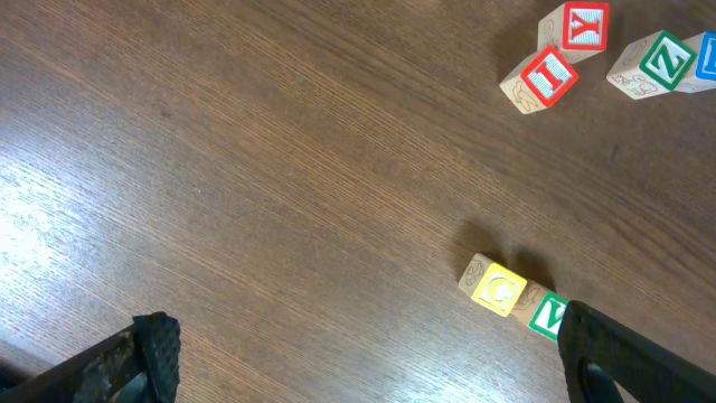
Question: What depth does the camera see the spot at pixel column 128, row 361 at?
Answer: 7.2 cm

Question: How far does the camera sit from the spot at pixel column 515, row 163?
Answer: 27.3 cm

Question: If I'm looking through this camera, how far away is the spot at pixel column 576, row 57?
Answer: 24.7 cm

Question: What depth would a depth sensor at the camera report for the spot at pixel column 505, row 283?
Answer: 24.9 cm

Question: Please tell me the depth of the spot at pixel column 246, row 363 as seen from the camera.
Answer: 27.7 cm

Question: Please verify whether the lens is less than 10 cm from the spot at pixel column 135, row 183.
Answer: no

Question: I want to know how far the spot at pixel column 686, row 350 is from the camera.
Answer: 29.3 cm

